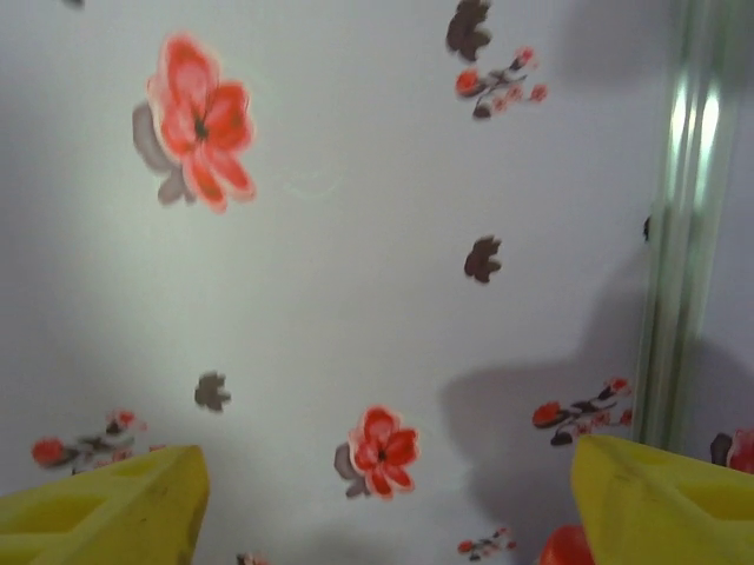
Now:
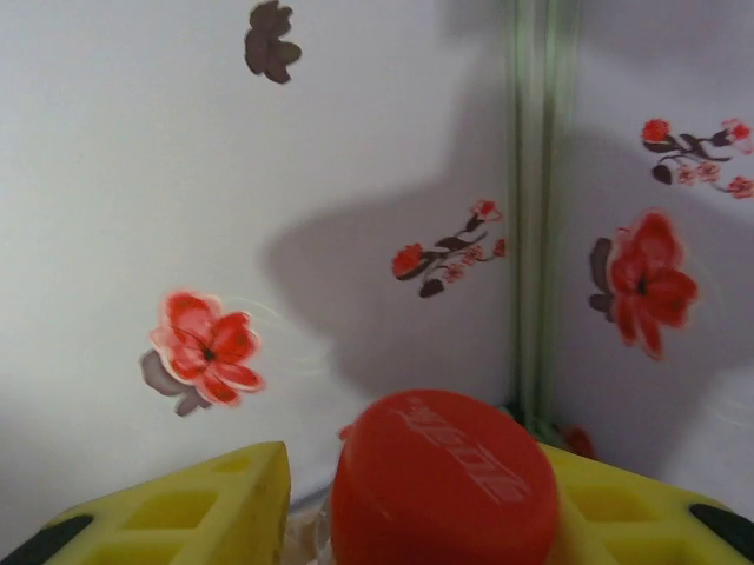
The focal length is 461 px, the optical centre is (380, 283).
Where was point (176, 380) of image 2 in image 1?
[353, 469]
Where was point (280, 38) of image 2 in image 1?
[490, 257]
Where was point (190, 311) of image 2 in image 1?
[380, 421]
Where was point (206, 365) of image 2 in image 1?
[378, 463]
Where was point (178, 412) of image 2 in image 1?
[347, 493]
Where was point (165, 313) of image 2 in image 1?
[363, 419]
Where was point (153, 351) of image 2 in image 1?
[347, 444]
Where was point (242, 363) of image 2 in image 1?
[403, 467]
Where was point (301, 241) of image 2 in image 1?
[469, 386]
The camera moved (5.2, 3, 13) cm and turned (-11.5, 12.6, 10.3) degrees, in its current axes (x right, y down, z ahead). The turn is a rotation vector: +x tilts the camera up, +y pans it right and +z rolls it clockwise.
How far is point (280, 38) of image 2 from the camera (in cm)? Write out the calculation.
Match in image 1: (490, 257)
Lens distortion: small
Corrected for the turn = (490, 257) rotated by (11.5, -12.6, -10.3) degrees = (374, 153)
Parallax in y = 153 - 38 = 115 px
Pixels from centre = 153 - 283 = -130 px
Depth = (focal length · move down - pixels from centre · move ahead) / parallax = (461 · 3 - (-130) · 13) / 115 = (1383 - (-1690)) / 115 = 3073 / 115 = 26.7 cm
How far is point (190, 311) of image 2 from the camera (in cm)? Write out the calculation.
Match in image 1: (380, 421)
Lens distortion: small
Corrected for the turn = (380, 421) rotated by (11.5, -12.6, -10.3) degrees = (295, 333)
Parallax in x = 295 - 190 = 105 px
Pixels from centre = 295 - 380 = -85 px
Depth = (focal length · move right - pixels from centre · move ahead) / parallax = (461 · 5.2 - (-85) · 13) / 105 = (2397.2 - (-1105)) / 105 = 3502.2 / 105 = 33.4 cm
